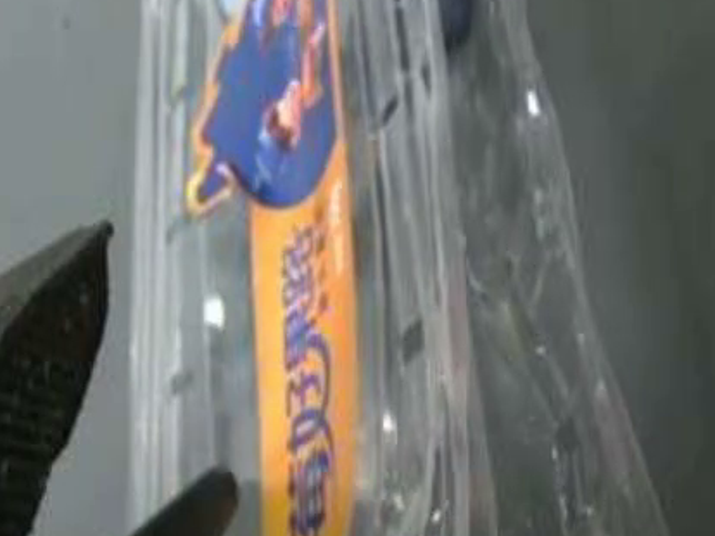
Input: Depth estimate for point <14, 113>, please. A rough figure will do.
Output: 0.34 m
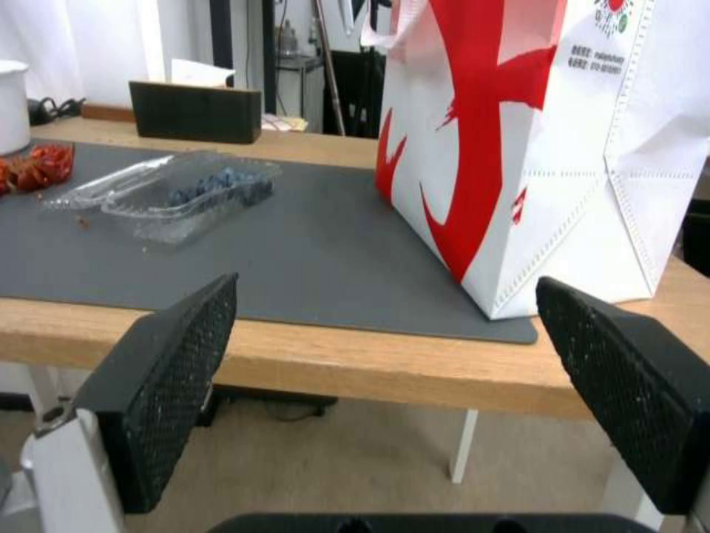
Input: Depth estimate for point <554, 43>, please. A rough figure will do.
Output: 0.24 m
